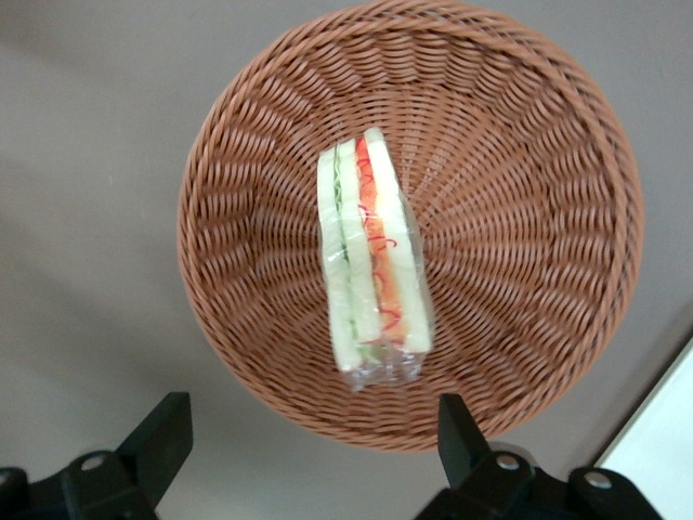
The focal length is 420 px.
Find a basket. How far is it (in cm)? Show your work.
Pixel: (520, 141)
Opposite edges: (178, 225), (643, 225)
Apparent span = 643 - 178 = 465 px
True span ≈ 28.8 cm
Distance from the camera = focal length * true span / apparent span = 420 * 28.8 / 465 = 26.0 cm
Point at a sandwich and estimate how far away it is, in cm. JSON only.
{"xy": [371, 260], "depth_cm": 22.4}
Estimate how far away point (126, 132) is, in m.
0.323
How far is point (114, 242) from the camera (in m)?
0.347
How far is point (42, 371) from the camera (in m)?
0.387
